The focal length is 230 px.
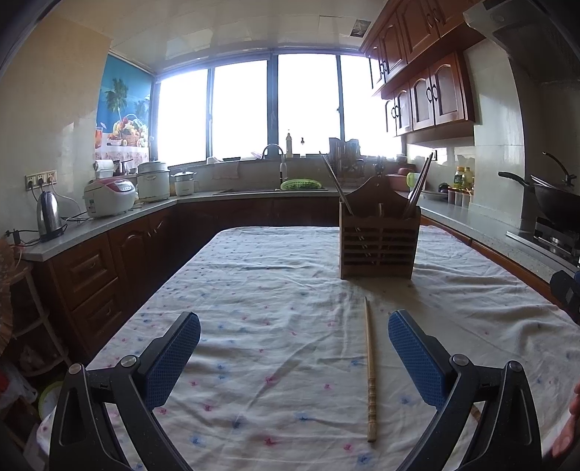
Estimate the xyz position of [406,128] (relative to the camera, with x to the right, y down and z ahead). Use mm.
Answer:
(744, -700, 1212)

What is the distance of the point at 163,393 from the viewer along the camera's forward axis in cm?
6.2

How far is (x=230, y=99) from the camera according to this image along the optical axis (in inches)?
78.63

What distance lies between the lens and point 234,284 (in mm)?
407

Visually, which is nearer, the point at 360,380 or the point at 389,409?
the point at 389,409

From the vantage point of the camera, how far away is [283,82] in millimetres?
1863

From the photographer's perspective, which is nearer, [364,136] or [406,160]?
[406,160]

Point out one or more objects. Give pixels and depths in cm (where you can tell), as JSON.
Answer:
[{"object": "kettle", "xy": [49, 215]}, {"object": "sink", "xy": [273, 189]}, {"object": "cloth-covered table", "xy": [254, 289], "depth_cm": 38.9}, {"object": "wooden utensil holder", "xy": [378, 238], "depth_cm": 43.0}]

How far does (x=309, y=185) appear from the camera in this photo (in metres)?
1.589

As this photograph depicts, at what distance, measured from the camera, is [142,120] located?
185.1 cm

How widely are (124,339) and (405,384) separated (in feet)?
1.184

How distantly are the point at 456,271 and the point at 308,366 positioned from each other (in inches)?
16.38

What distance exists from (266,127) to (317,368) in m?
2.220

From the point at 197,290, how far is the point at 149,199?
4.523ft

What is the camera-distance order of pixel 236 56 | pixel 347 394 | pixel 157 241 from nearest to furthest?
1. pixel 347 394
2. pixel 157 241
3. pixel 236 56

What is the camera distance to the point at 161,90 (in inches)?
75.46

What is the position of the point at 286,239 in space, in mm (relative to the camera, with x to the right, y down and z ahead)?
(-11, 13, 655)

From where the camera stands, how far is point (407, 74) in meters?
1.034
